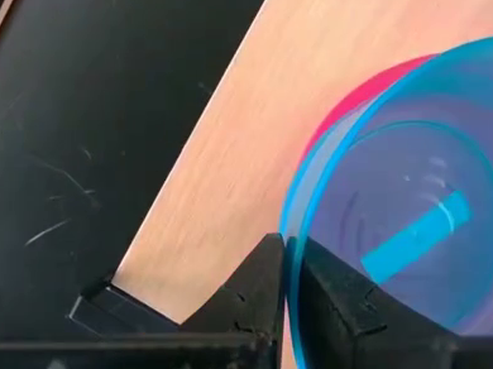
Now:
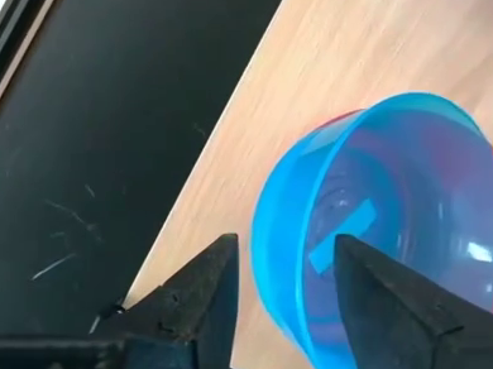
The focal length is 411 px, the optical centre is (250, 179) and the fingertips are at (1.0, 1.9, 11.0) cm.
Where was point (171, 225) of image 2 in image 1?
[166, 194]
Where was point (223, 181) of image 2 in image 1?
[227, 145]
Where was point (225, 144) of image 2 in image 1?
[231, 101]
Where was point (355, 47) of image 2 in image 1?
out of view
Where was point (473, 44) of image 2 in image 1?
out of view
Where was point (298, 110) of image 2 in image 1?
[320, 64]
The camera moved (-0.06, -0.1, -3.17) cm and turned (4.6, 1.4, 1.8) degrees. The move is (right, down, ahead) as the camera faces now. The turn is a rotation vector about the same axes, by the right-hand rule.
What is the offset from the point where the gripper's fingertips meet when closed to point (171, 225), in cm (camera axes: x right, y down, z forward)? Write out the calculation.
In image 1: (166, 194)
Lens distortion: small
Corrected for the turn = (166, 194) rotated by (-4.6, -1.4, -1.8) degrees = (156, 230)
Parallax in x = 156 - 171 = -15 px
Pixels from centre = 156 - 250 = -94 px
Depth = (focal length * move right - pixels from centre * move ahead) / parallax = (411 * (-0.06) - (-94) * (-3.17)) / (-15) = (-24.66 - 297.98) / (-15) = -322.64 / (-15) = 21.5 cm
Right of the camera = (x - centre x) * depth / focal length = (171 - 250) * 21.5 / 411 = -4.1 cm
Down from the camera = (y - centre y) * depth / focal length = (225 - 179) * 21.5 / 411 = 2.4 cm
From the fingertips = (right, down, depth) - fingertips = (-4.1, 2.4, 21.5) - (1.0, 1.9, 11.0) = (-5.1, 0.5, 10.5) cm
If I closed now, would that point be between the fingertips? no
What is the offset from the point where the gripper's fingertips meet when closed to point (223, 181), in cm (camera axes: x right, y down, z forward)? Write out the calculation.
In image 1: (227, 145)
Lens distortion: small
Corrected for the turn = (227, 145) rotated by (-4.6, -1.4, -1.8) degrees = (216, 179)
Parallax in x = 216 - 223 = -7 px, too small to triangulate
Depth ≈ 22.0 cm
Right of the camera = (x - centre x) * depth / focal length = (223 - 250) * 22.0 / 411 = -1.4 cm
Down from the camera = (y - centre y) * depth / focal length = (181 - 179) * 22.0 / 411 = 0.1 cm
From the fingertips = (right, down, depth) - fingertips = (-1.4, 0.1, 22.0) - (1.0, 1.9, 11.0) = (-2.4, -1.8, 11.0) cm
If I closed now, would that point be between the fingertips? no
